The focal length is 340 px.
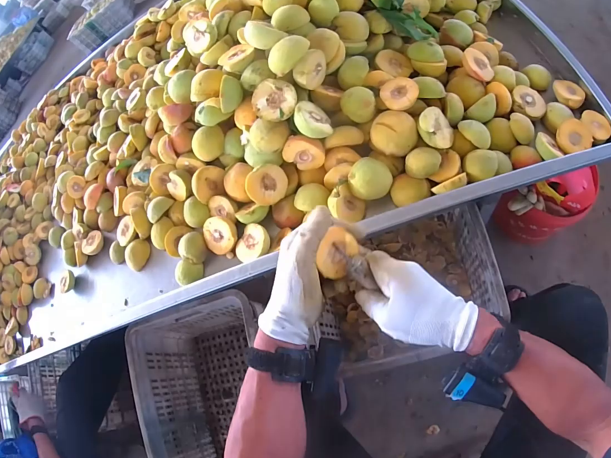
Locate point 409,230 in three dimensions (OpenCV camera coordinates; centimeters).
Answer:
(24.6, 0.0, 78.9)

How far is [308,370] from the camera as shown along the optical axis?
352mm

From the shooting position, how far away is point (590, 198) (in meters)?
0.475

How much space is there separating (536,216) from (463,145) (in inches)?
12.81

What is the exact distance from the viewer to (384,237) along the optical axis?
0.835 m

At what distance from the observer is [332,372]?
1.217 ft

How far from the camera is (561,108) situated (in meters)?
0.412

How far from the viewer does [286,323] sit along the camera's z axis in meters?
0.332

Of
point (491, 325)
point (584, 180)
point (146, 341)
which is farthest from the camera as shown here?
point (146, 341)

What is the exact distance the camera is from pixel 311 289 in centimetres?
33.7

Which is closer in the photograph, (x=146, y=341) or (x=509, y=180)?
(x=509, y=180)

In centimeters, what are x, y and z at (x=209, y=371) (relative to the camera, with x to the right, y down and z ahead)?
(-28.0, 39.8, 89.2)

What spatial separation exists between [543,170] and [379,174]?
230mm

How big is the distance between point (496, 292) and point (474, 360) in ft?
0.921

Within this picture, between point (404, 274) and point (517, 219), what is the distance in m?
0.509

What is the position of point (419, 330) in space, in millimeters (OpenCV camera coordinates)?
(106, 93, 296)

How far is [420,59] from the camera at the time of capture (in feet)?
1.577

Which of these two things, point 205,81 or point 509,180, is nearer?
point 509,180

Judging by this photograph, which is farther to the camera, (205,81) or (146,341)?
(146,341)

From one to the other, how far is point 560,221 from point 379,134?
1.506ft

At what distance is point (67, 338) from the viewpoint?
61.6cm

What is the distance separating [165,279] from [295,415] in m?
0.370

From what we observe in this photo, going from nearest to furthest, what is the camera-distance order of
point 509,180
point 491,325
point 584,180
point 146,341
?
point 491,325 → point 509,180 → point 584,180 → point 146,341
